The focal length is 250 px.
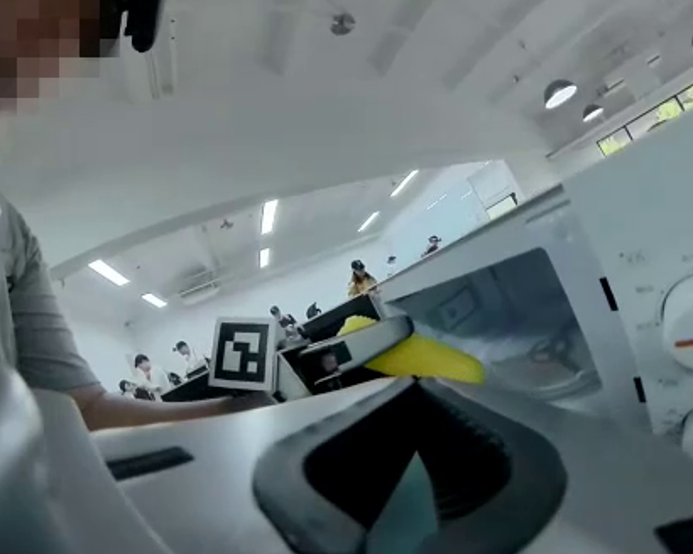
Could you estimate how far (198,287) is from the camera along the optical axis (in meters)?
6.13

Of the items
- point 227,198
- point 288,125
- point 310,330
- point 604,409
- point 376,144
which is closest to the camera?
point 604,409

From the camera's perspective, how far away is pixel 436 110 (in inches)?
125.59

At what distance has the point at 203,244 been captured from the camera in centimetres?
517.8

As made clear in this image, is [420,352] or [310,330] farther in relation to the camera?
[310,330]

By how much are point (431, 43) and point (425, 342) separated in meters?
3.98

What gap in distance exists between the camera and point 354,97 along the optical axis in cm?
268.5

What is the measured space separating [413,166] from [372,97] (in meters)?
1.06

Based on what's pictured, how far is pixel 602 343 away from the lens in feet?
0.36

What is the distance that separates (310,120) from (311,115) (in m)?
0.08

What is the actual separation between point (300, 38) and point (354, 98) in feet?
3.06

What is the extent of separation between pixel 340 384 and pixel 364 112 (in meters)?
3.19

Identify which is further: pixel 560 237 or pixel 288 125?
pixel 288 125

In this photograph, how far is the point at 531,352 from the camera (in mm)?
306

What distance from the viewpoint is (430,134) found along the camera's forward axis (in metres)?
3.03

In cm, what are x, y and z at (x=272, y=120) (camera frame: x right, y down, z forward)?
(-78.1, -146.4, 226.6)

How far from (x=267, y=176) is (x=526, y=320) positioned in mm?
2255

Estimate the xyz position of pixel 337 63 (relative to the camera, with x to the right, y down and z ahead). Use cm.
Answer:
(-26.8, -253.3, 253.8)

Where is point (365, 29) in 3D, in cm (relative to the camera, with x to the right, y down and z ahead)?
(2.5, -277.3, 216.5)

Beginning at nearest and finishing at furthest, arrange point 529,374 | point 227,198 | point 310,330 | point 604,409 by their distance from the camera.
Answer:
1. point 604,409
2. point 529,374
3. point 310,330
4. point 227,198

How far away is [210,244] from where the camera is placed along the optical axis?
5.26 m

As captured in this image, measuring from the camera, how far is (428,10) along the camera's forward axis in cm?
196.7

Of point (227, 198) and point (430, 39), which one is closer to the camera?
point (227, 198)
